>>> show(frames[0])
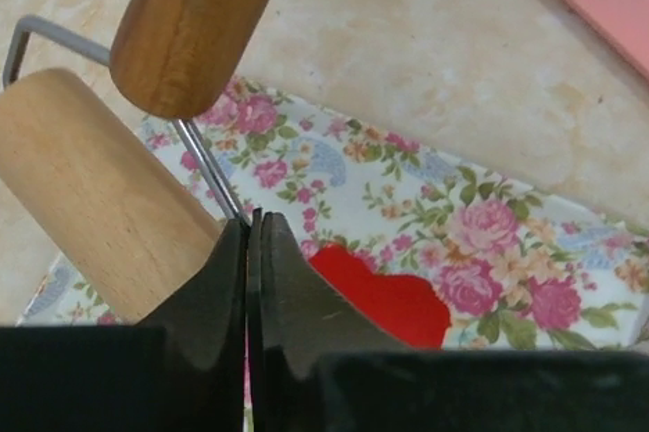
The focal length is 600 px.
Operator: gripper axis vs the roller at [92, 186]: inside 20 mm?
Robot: No.
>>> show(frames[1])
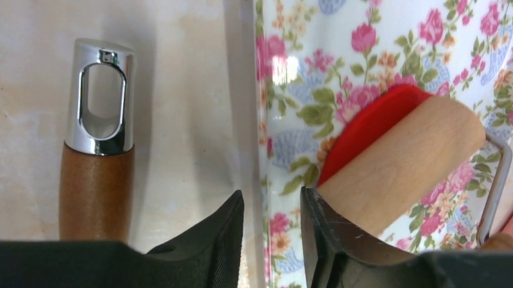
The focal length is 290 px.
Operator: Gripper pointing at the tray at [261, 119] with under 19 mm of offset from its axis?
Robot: No.
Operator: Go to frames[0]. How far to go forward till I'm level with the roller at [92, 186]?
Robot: 17 mm.
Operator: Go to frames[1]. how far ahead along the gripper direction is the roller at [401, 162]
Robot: 12 mm.
